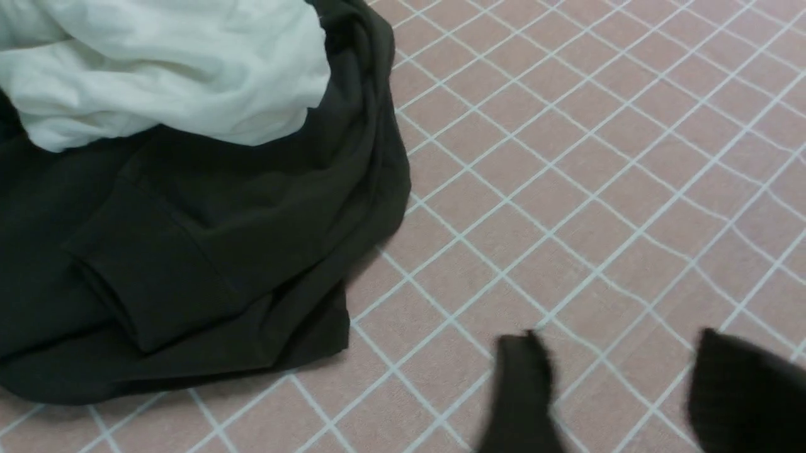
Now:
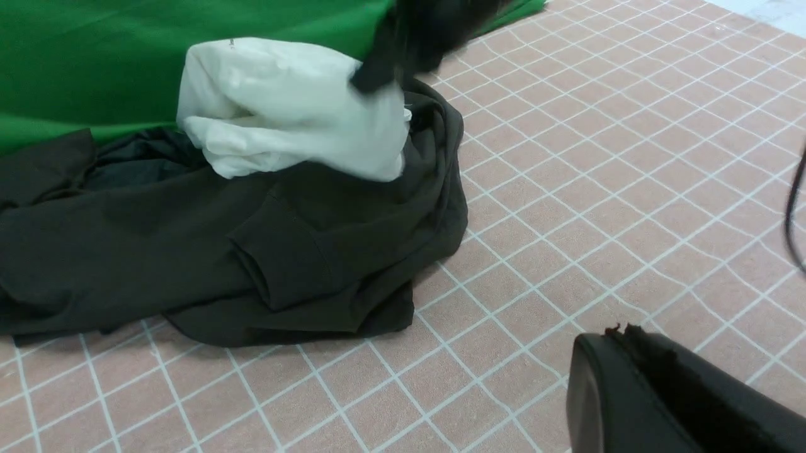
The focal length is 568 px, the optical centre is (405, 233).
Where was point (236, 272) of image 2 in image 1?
[84, 298]
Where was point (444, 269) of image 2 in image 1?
[386, 255]
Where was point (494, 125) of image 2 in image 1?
[434, 38]
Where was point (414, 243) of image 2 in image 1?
[342, 227]
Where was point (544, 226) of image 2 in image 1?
[508, 183]
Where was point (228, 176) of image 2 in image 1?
[55, 149]
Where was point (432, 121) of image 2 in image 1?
[352, 37]
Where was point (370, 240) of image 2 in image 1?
[281, 234]
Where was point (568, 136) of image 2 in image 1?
[527, 52]
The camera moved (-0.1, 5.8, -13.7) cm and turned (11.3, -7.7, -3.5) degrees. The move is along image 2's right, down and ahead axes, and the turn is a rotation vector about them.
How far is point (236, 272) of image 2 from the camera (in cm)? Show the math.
In image 1: (84, 298)
Lens distortion: small
Without the rotation = (84, 298) rotated by (-11.3, 7.7, 3.5) degrees = (162, 390)
Shift in y = 390 - 272 = 118 px
Pixels from centre = 390 - 233 = 157 px
Depth = (focal length * move down - pixels from centre * move ahead) / shift = (568 * 5.8 - 157 * (-13.7)) / 118 = (3294.4 - (-2150.9)) / 118 = 5445.3 / 118 = 46.1 cm
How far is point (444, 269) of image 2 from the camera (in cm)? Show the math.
In image 1: (386, 255)
Lens distortion: small
Without the rotation = (386, 255) rotated by (-11.3, 7.7, 3.5) degrees = (458, 371)
Shift in y = 371 - 269 = 102 px
Pixels from centre = 371 - 233 = 138 px
Depth = (focal length * move down - pixels from centre * move ahead) / shift = (568 * 5.8 - 138 * (-13.7)) / 102 = (3294.4 - (-1890.6)) / 102 = 5185 / 102 = 50.8 cm
